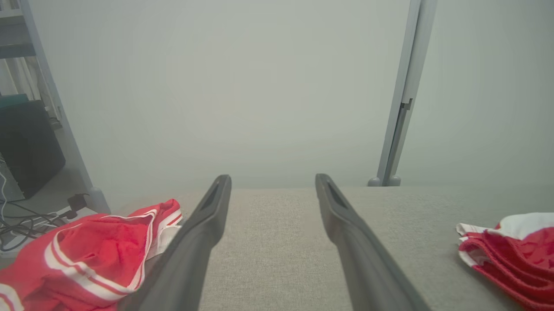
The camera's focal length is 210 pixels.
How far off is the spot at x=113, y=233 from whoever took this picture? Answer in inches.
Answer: 10
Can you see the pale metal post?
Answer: Yes.
